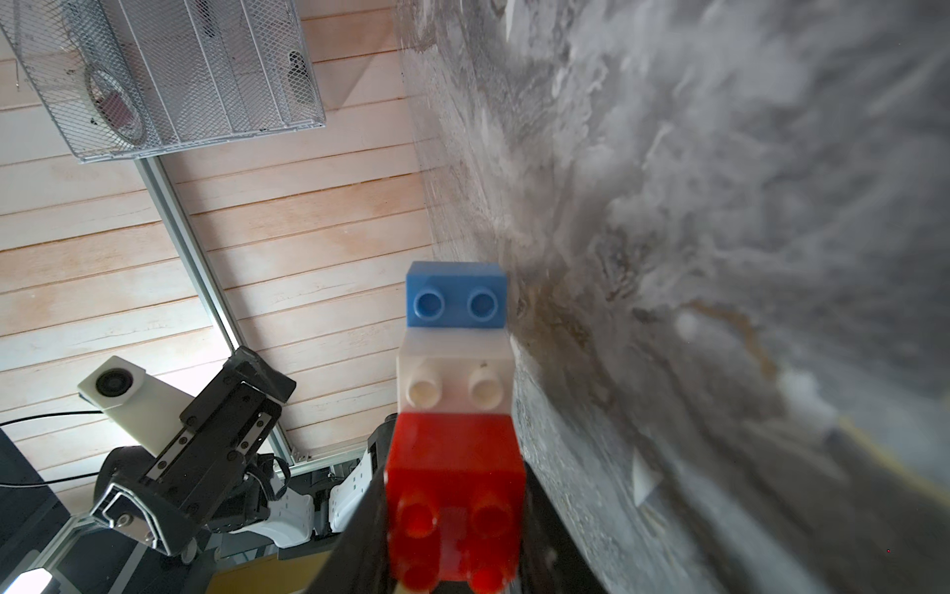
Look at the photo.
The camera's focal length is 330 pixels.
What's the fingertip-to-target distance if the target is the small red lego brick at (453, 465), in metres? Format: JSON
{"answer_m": 0.027}
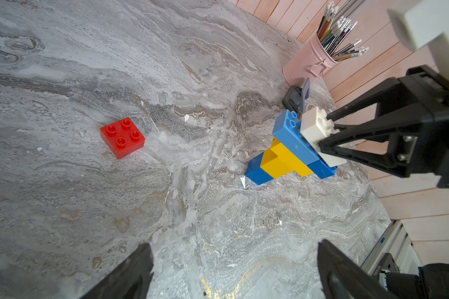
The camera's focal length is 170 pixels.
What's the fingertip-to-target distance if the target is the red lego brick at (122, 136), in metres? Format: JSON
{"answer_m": 0.166}
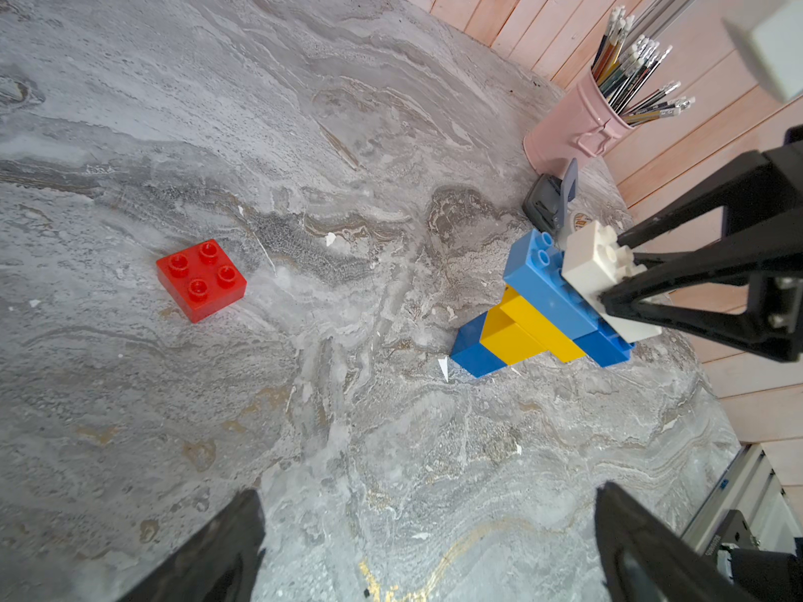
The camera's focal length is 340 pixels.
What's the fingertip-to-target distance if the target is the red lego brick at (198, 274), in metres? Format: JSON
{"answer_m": 0.169}
